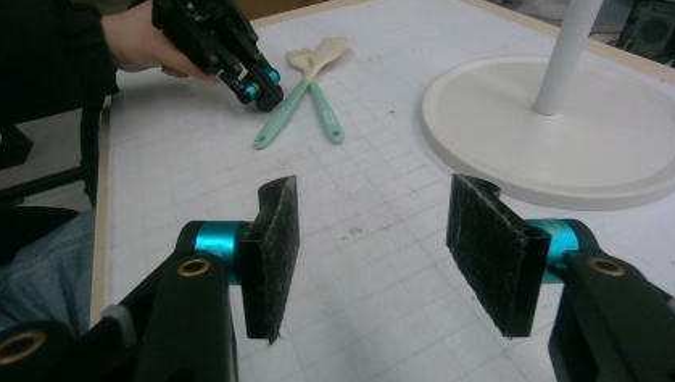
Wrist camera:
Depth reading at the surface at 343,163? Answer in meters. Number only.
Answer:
0.287
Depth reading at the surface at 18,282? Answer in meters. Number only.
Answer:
0.307
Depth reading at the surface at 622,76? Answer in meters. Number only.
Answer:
0.319
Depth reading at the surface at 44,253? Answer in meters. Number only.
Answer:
0.326
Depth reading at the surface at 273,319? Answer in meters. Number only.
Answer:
0.077
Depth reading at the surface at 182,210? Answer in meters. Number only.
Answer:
0.267
